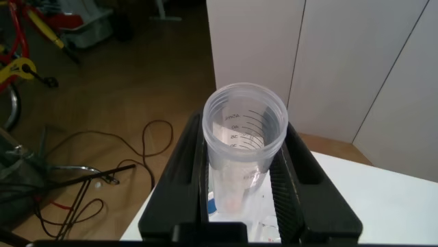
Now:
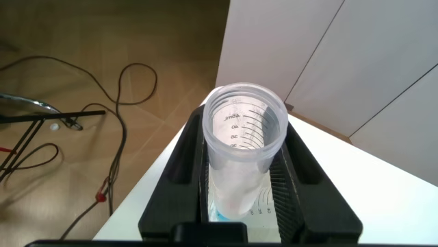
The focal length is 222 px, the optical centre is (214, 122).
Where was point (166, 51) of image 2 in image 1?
[177, 104]
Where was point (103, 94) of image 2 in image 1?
[131, 151]
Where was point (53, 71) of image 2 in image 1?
[91, 141]
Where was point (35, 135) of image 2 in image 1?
[85, 193]
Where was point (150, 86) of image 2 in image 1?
[168, 136]
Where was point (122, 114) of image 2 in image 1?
[148, 164]
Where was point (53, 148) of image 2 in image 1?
[99, 202]
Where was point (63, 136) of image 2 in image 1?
[106, 191]
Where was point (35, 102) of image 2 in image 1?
[83, 167]
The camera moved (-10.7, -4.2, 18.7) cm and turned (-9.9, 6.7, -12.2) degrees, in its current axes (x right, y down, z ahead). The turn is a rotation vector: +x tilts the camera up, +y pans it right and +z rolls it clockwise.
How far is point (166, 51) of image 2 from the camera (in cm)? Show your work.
In image 1: (177, 104)
Lens distortion: small
Corrected for the turn = (177, 104) rotated by (9.9, -6.7, 12.2) degrees = (157, 53)
Shift in x = 157 − 166 = -9 px, too small to triangulate
Depth by eye ≈ 152.2 cm
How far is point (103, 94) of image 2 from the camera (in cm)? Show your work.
In image 1: (131, 151)
Lens distortion: small
Corrected for the turn = (131, 151) rotated by (9.9, -6.7, 12.2) degrees = (100, 91)
Shift in x = 100 − 103 = -3 px, too small to triangulate
Depth by eye ≈ 125.7 cm
